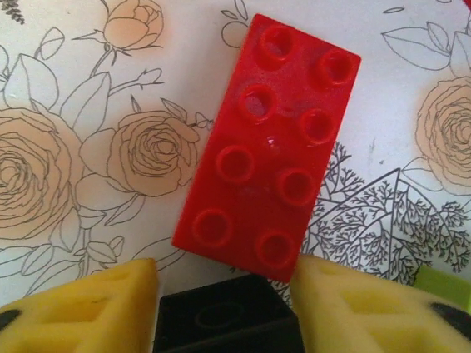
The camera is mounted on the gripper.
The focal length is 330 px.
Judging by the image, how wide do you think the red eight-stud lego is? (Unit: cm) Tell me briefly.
Probably around 3.1 cm.

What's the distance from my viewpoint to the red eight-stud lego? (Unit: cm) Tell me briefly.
I'd say 8.2 cm.

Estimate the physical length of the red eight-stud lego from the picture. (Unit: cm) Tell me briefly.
Looks like 6.2 cm.

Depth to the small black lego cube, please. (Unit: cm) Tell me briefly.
Roughly 7.3 cm.

